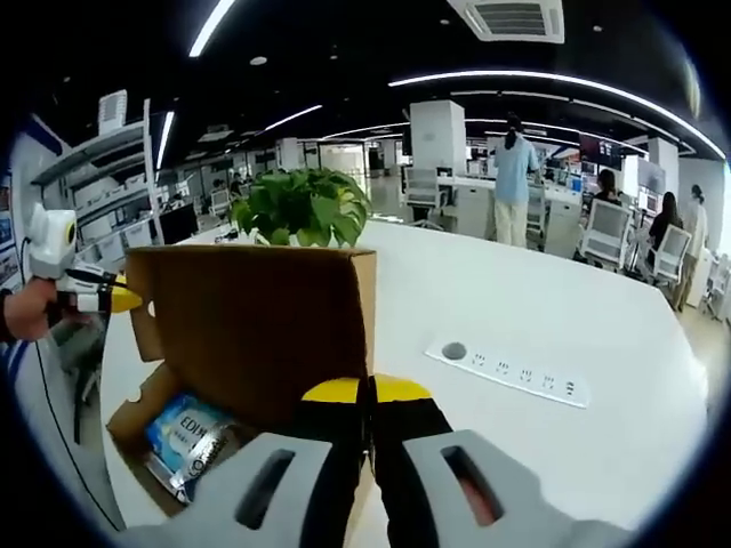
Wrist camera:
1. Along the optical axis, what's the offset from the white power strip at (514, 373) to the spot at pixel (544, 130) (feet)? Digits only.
11.4
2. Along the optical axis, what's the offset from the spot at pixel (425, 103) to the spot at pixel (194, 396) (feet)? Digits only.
-13.2
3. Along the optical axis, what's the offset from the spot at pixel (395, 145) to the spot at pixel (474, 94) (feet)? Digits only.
-5.3
